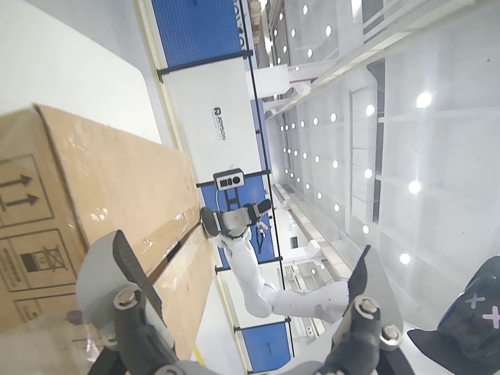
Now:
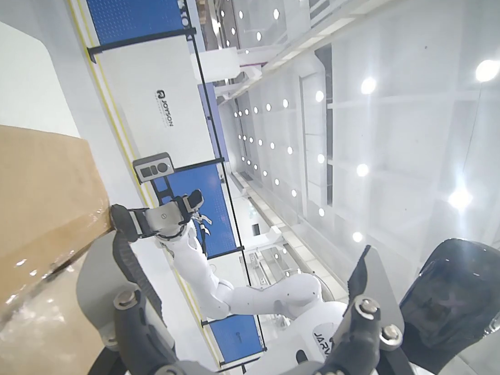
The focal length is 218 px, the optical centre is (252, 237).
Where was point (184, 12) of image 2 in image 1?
[242, 33]
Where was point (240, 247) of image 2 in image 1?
[279, 258]
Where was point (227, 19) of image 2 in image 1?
[279, 38]
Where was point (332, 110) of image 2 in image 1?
[383, 124]
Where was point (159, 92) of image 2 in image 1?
[215, 109]
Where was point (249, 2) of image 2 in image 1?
[302, 21]
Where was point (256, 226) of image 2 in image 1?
[294, 238]
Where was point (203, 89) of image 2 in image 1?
[255, 104]
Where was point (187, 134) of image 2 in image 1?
[238, 147]
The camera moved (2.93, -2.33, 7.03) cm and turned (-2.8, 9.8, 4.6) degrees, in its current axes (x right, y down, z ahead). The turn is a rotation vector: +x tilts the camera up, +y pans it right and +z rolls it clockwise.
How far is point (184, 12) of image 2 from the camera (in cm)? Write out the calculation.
In image 1: (242, 33)
Lens distortion: too large to triangulate
Depth by eye ≈ 206.1 cm
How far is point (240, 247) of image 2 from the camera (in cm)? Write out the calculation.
In image 1: (279, 258)
Lens distortion: small
Corrected for the turn = (279, 258) rotated by (2.8, -9.8, -4.6) degrees = (243, 246)
Disparity in x = 243 − 240 = 3 px, too small to triangulate
Depth by eye ≈ 346.5 cm
